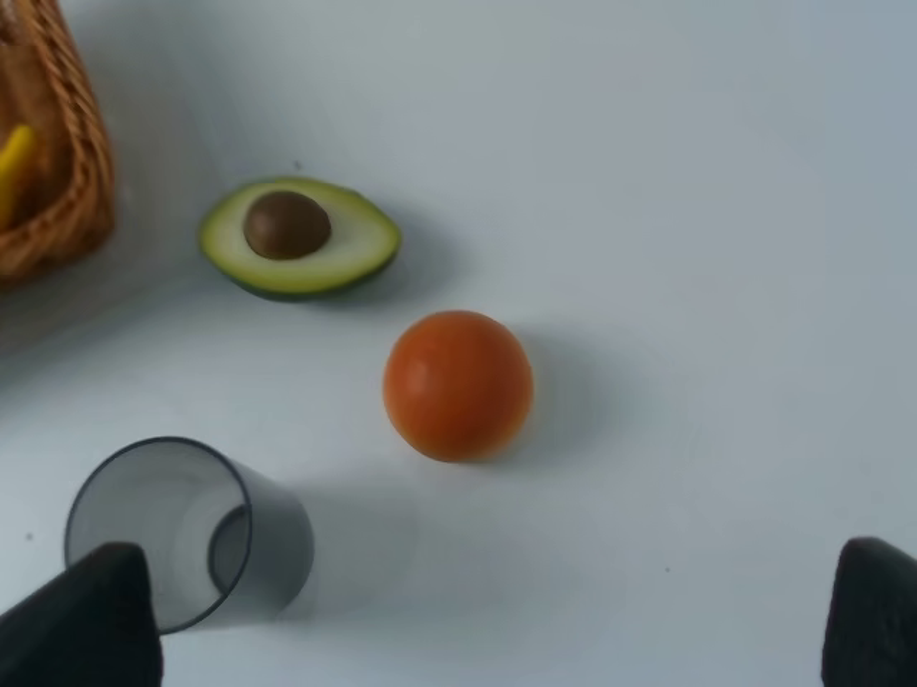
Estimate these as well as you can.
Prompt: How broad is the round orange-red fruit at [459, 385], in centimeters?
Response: 6.6 cm.

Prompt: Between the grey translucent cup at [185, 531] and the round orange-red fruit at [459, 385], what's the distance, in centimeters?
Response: 14.2 cm.

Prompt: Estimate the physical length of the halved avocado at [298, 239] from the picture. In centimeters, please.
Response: 9.2 cm.

